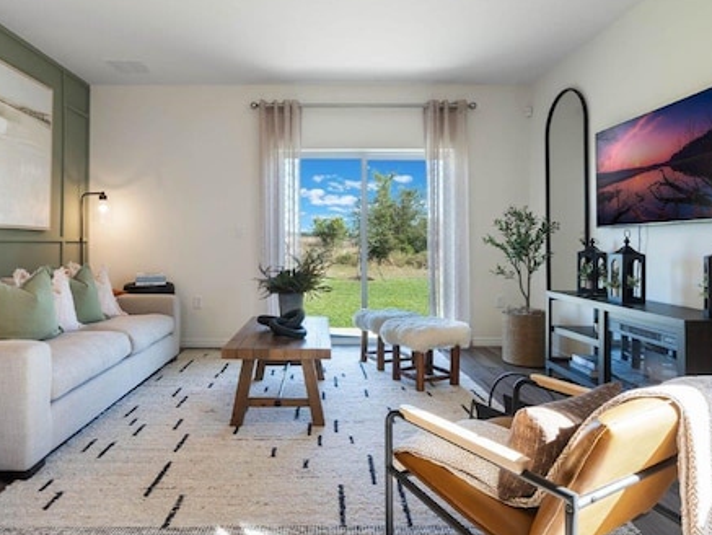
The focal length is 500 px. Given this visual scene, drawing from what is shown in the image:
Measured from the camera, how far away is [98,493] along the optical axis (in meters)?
2.05

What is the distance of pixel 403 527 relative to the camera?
188 centimetres

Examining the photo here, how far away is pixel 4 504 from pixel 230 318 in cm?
322

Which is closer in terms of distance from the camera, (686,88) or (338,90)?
(686,88)

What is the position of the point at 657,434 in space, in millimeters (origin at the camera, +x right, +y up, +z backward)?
(672, -375, -1174)

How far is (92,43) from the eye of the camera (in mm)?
3980

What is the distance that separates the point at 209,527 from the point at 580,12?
3989mm

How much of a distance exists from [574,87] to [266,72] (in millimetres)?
2765

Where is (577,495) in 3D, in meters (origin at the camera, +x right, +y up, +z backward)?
(0.47, -0.49, -1.11)

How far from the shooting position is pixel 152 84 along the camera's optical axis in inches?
196

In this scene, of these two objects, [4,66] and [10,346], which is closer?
[10,346]

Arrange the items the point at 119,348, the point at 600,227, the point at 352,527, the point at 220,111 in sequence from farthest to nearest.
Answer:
the point at 220,111, the point at 600,227, the point at 119,348, the point at 352,527

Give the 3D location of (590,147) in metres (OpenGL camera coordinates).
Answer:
(1.90, 0.98, -4.24)

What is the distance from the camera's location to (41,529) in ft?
5.77

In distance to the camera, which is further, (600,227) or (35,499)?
(600,227)

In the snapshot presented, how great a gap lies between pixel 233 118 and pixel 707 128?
3.93 metres

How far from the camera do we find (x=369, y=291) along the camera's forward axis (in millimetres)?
5352

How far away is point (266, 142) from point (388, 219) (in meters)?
1.49

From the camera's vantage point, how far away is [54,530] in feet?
5.75

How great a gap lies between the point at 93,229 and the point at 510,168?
437 cm

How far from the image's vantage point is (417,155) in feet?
17.4

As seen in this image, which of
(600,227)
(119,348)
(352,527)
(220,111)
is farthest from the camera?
(220,111)

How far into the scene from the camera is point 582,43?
4272mm
